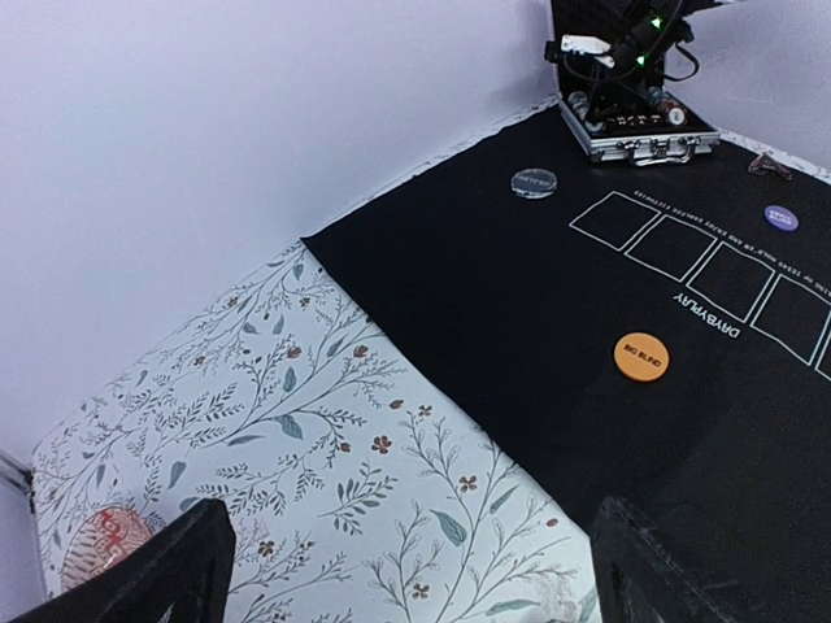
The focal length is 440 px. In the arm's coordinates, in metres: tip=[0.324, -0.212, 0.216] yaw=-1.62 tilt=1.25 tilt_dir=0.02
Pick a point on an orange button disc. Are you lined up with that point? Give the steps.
Orange button disc: at (642, 356)
Where the gripper would land, going straight down: (482, 611)
Gap right in the image ≈ 0.154 m
Gap up in the image ≈ 0.180 m
Image right, in the arm's axes = (cos(yaw), sin(yaw)) = (cos(-1.62), sin(-1.62)) = (-0.049, -0.999)
Image up, in the arm's axes = (-sin(yaw), cos(yaw)) = (0.999, -0.049)
Move = gap right × image right + gap up × image up = 0.154 × (-0.049, -0.999) + 0.180 × (0.999, -0.049) = (0.172, -0.163) m
New position = tip + move = (0.324, -0.212) + (0.172, -0.163) = (0.496, -0.375) m
Distance to move = √(0.172² + (-0.163)²) = 0.237 m
Lined up (within 0.02 m)? 0.237 ≥ 0.02, so no
